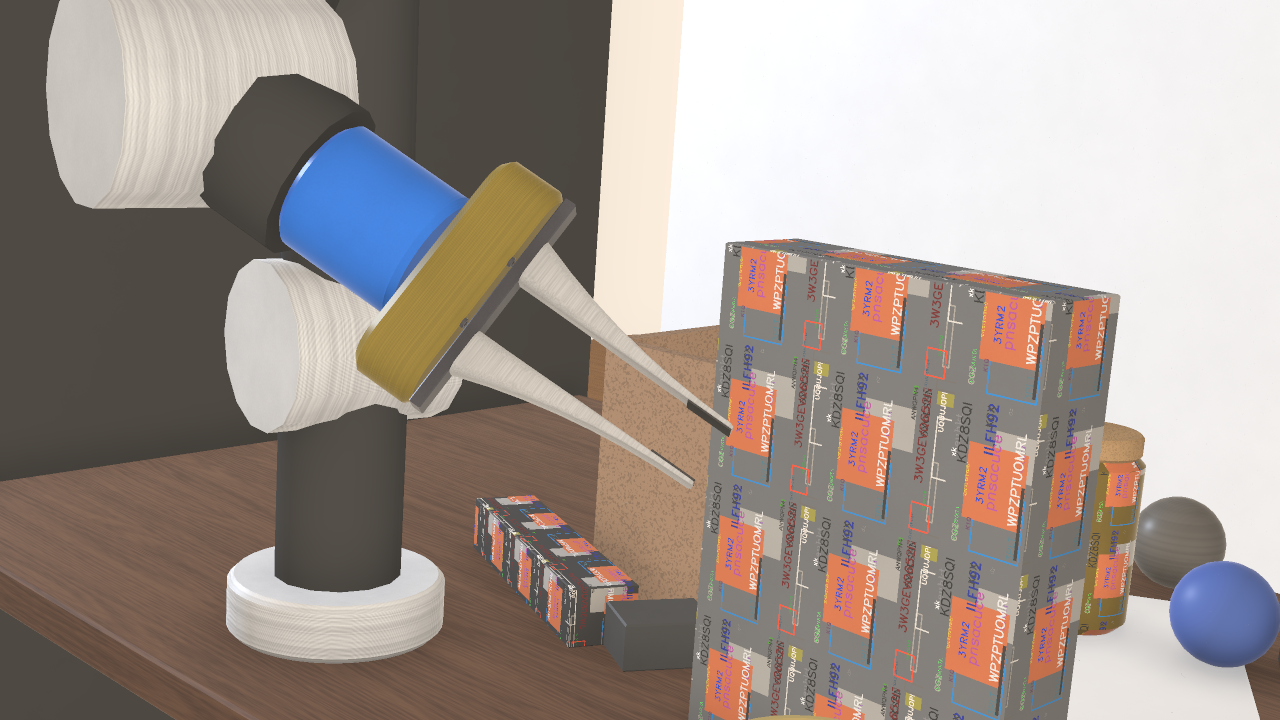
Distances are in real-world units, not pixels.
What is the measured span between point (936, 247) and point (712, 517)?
28.97 inches

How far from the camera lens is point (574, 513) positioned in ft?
4.143

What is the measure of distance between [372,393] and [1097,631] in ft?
1.642

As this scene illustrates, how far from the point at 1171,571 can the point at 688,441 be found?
383mm

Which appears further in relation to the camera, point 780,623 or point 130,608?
point 130,608

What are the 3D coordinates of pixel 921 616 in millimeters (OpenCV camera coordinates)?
(133, 121, 765)

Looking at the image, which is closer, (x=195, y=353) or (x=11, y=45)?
(x=11, y=45)

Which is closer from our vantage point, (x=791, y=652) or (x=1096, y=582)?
(x=791, y=652)

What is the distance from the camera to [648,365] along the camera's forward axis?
0.702m

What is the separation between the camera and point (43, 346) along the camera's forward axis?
1247 millimetres

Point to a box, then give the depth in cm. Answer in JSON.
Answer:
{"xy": [550, 566], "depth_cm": 101.5}

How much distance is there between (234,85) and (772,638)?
0.383 meters

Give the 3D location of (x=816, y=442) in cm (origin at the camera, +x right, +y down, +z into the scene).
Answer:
(8.8, 4.1, 80.2)

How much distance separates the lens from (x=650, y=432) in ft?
3.450

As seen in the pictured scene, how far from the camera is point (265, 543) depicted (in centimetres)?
113.9

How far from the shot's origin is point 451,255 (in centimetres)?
70.1

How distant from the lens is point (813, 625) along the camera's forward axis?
0.814m

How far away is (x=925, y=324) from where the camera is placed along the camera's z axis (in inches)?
29.48
